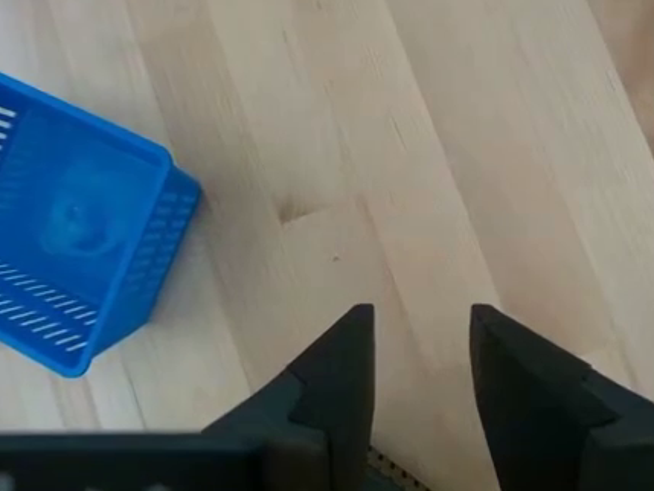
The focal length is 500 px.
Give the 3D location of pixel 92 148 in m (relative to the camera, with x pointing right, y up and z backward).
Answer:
(-0.137, 0.057, -0.309)

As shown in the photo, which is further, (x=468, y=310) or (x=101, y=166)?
(x=101, y=166)

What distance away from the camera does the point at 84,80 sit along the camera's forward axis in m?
0.316

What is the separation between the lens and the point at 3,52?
334 millimetres

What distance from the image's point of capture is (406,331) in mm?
253

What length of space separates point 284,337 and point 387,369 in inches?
2.31

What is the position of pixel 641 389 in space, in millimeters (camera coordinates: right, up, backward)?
(151, -70, -221)

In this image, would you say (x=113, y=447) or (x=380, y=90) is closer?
(x=113, y=447)

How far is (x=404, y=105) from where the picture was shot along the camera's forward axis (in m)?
0.260

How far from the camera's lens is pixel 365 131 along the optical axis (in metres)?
0.265

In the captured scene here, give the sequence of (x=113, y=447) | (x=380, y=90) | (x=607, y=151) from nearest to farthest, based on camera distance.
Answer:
(x=113, y=447), (x=607, y=151), (x=380, y=90)

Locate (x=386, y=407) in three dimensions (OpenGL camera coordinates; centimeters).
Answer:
(3.2, -8.4, -25.4)

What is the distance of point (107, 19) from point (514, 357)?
0.327 meters

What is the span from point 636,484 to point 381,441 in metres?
0.221

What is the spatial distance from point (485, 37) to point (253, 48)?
12.9 cm

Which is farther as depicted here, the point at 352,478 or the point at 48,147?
the point at 48,147

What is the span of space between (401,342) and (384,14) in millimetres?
176

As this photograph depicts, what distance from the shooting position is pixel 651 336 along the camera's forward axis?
221 millimetres

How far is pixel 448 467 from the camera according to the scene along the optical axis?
9.61 inches

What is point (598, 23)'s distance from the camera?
23.5cm

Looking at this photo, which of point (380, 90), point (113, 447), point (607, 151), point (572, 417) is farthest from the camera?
point (380, 90)

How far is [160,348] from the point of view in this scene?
0.954 feet

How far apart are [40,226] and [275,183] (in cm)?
14.9
